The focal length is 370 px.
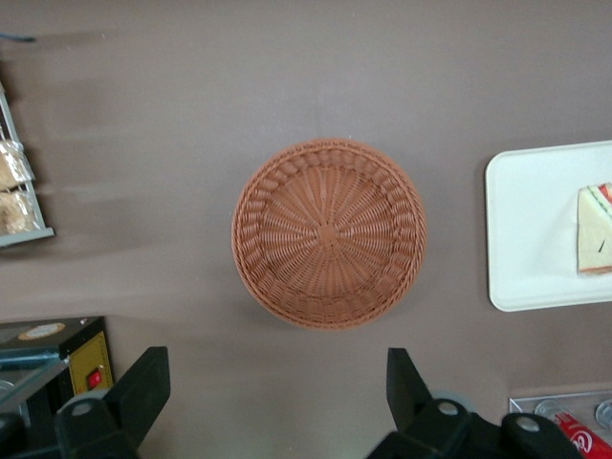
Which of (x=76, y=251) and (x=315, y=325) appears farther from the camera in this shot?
(x=76, y=251)

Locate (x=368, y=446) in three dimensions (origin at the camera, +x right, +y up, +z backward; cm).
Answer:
(10.9, -38.4, -67.0)

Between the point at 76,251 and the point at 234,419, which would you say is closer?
the point at 76,251

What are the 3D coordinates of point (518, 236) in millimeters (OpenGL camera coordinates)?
(348, -4, -610)

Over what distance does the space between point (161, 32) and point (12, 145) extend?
28.4cm

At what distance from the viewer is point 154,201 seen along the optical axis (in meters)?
0.605

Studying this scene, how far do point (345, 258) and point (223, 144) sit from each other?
0.268 m

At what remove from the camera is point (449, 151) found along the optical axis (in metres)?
0.592

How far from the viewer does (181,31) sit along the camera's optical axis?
567 mm

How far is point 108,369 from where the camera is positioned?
0.627 meters

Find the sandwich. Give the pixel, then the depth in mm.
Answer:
[595, 229], 589 mm

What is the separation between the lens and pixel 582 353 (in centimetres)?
64.3

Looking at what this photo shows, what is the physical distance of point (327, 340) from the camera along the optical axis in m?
0.641

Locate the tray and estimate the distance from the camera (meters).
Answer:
(531, 229), 0.609 meters

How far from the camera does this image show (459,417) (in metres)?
0.100

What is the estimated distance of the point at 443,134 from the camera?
1.931ft

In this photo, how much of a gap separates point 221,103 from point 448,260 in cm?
44.9

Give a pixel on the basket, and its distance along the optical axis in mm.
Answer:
(328, 232), 598 mm

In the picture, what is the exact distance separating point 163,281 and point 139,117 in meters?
0.270
